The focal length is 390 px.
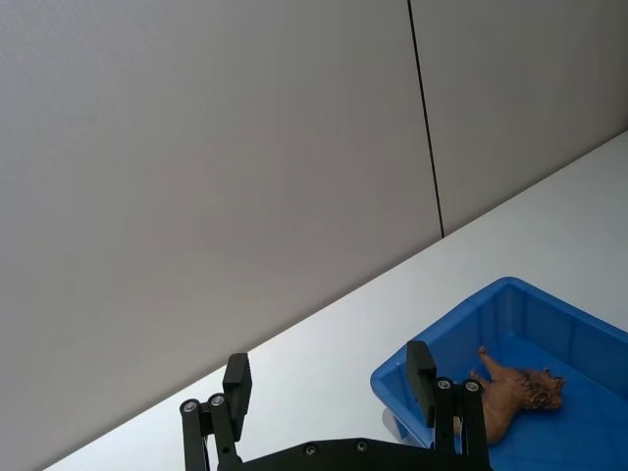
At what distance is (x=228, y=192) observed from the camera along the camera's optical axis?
0.406 m

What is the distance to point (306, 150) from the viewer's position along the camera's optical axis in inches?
16.91

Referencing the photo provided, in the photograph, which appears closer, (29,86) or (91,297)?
(29,86)

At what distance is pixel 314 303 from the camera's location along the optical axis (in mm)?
509

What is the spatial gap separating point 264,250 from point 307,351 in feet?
0.421

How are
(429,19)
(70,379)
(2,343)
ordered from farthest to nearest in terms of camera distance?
(429,19), (70,379), (2,343)

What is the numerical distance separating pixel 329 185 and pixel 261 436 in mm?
276

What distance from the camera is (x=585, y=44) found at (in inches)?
21.92

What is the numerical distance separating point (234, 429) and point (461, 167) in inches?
19.38

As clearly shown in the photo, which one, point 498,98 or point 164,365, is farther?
point 498,98

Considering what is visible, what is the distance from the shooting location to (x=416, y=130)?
1.592 feet

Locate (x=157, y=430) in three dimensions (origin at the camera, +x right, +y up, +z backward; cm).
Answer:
(-17.0, -21.5, -41.1)

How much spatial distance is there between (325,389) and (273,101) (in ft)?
0.991

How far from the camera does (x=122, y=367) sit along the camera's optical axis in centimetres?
41.8

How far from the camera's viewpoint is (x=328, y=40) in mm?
397

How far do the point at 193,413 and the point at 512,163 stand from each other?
586mm

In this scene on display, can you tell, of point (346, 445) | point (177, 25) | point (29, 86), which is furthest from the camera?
point (177, 25)

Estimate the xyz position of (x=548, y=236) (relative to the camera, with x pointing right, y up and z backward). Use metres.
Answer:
(0.306, -0.009, -0.505)

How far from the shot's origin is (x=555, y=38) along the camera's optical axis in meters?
0.529

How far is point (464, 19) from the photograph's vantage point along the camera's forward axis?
457 mm

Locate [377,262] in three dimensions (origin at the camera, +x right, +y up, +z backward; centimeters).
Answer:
(8.5, -4.5, -53.5)

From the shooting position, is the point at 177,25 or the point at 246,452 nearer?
the point at 177,25

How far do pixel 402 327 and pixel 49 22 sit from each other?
437mm
